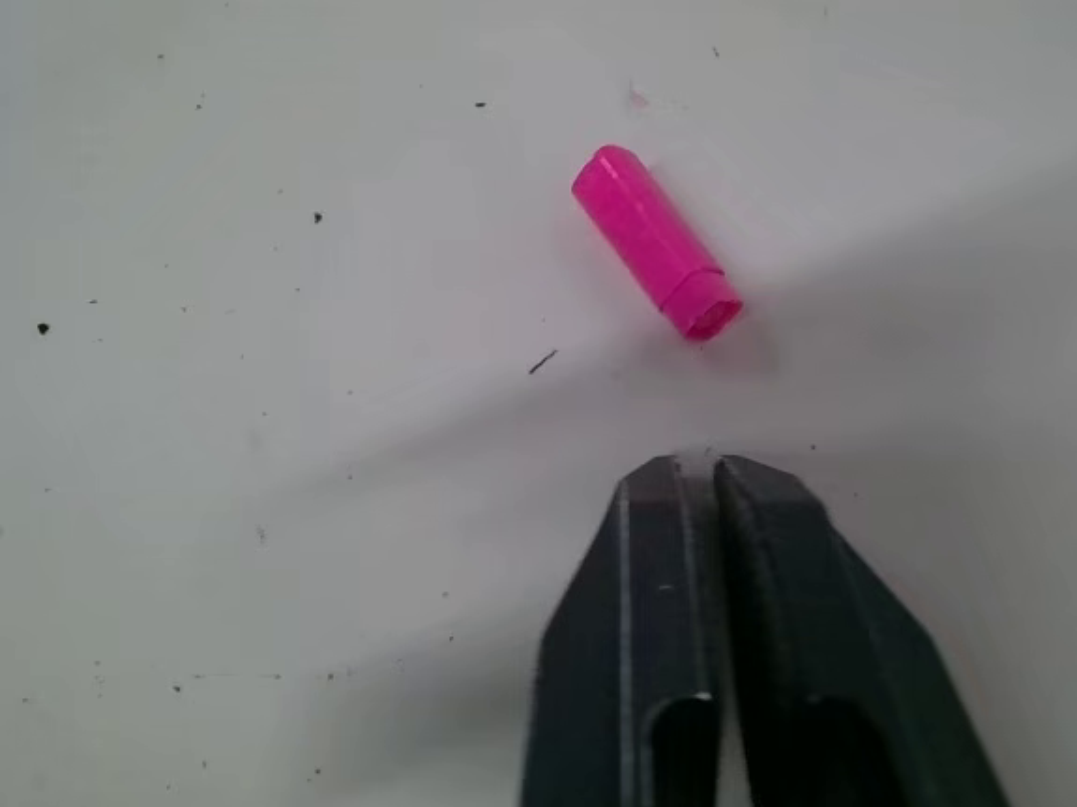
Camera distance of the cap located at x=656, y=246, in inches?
4.1 in
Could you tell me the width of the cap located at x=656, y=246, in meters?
0.011 m
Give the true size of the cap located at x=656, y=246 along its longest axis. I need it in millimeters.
32 mm
